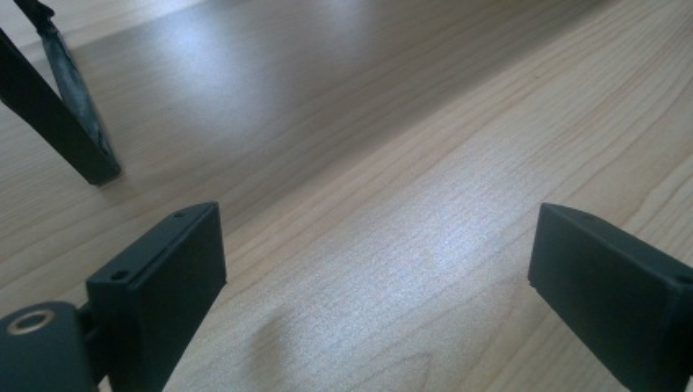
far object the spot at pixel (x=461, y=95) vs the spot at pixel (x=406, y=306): the spot at pixel (x=461, y=95)
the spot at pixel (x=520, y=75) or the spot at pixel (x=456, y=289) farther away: the spot at pixel (x=520, y=75)
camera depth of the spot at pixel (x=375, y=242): 13.1 centimetres
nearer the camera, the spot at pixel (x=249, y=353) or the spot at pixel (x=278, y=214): the spot at pixel (x=249, y=353)
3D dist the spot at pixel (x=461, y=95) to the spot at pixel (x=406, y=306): 11.5 centimetres
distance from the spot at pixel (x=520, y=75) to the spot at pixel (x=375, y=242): 12.7 centimetres
